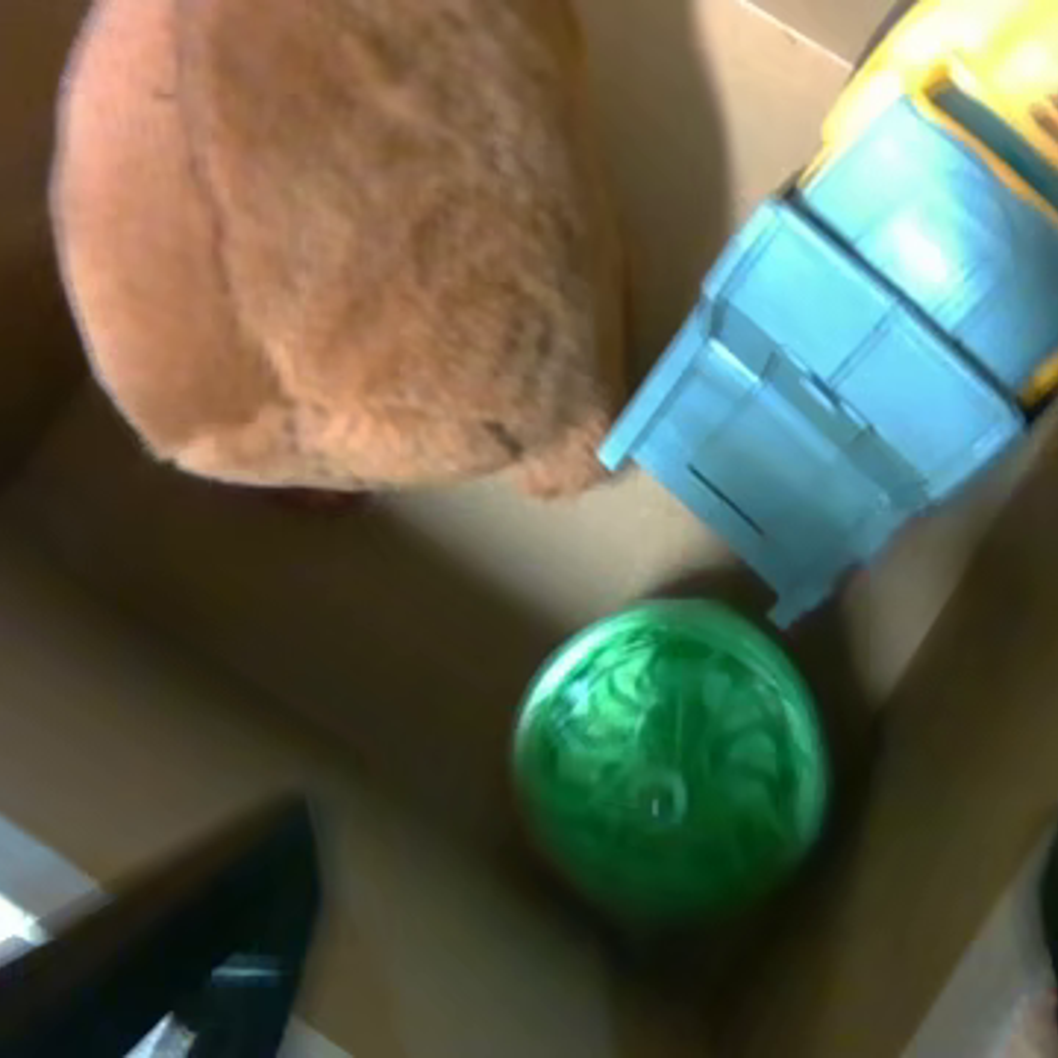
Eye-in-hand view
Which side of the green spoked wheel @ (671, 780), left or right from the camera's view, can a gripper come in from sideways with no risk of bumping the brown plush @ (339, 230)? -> right
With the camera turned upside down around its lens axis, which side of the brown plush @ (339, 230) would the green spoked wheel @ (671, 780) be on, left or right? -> left
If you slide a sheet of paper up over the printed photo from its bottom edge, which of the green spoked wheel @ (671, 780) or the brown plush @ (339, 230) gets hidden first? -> the green spoked wheel
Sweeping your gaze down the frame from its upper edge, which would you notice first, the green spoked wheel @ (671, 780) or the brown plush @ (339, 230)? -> the brown plush
